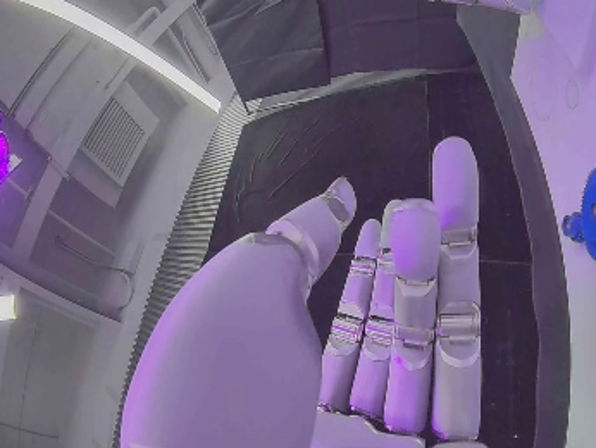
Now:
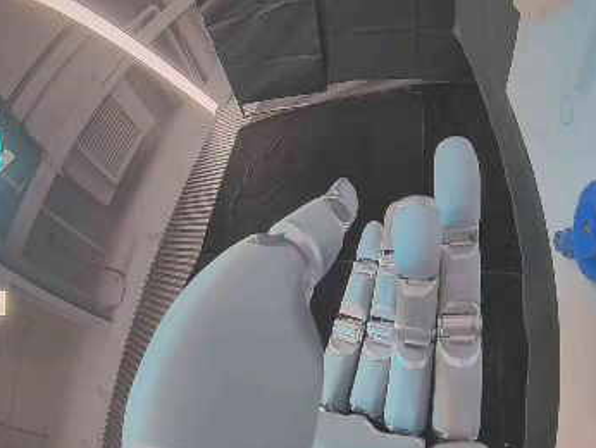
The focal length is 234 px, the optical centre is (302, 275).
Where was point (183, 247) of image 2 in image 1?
[190, 245]
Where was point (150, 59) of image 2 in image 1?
[153, 60]
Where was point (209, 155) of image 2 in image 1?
[214, 154]
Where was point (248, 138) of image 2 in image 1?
[253, 135]
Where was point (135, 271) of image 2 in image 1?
[142, 271]
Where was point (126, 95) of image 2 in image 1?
[130, 97]
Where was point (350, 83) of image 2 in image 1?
[354, 76]
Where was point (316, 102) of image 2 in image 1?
[319, 97]
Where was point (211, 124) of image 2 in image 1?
[215, 123]
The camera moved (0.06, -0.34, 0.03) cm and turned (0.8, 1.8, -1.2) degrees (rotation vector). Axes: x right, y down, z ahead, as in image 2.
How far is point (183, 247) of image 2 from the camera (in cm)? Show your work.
Same point in image 1: (190, 245)
Lens distortion: too large to triangulate
Estimated depth ≈ 114.5 cm
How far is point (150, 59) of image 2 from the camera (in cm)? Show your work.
Same point in image 1: (153, 60)
Lens distortion: too large to triangulate
Estimated depth ≈ 103.5 cm
